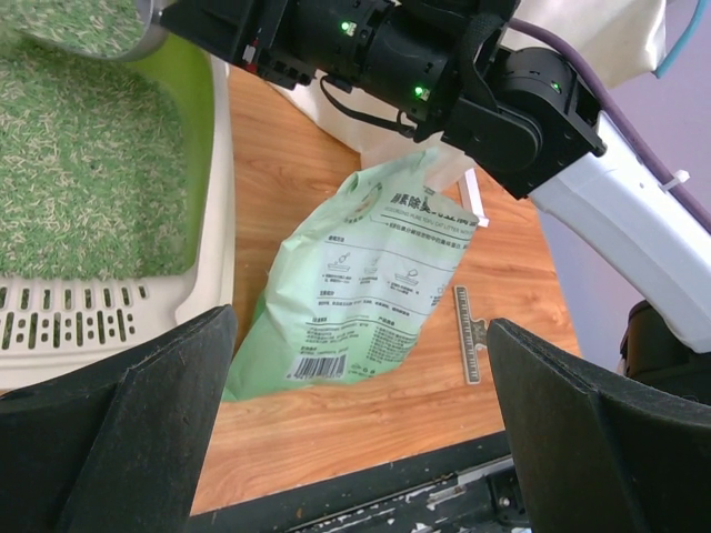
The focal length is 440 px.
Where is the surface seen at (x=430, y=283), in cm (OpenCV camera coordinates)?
(6.8, 1.3, 43.5)

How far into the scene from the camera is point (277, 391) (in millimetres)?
456

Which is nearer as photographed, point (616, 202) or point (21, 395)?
point (21, 395)

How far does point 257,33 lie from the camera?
277 mm

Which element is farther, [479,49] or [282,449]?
[282,449]

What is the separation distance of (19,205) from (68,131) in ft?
0.297

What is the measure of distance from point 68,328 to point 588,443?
322 mm

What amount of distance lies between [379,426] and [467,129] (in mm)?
378

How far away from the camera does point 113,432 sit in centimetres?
7.9

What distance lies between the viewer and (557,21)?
40.1 centimetres

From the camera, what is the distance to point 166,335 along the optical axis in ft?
0.377

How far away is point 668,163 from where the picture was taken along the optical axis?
784 mm

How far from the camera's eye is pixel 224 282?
37.0 centimetres

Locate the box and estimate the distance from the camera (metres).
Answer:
(211, 278), 0.351 metres

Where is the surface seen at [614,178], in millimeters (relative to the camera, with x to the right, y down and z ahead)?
(148, -54, 253)

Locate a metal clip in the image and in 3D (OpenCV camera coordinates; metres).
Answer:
[469, 333], at (0.159, 0.094, 0.646)

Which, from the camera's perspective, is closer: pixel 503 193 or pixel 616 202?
pixel 616 202

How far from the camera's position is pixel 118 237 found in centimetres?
39.1

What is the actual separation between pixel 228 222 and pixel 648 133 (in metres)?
0.817
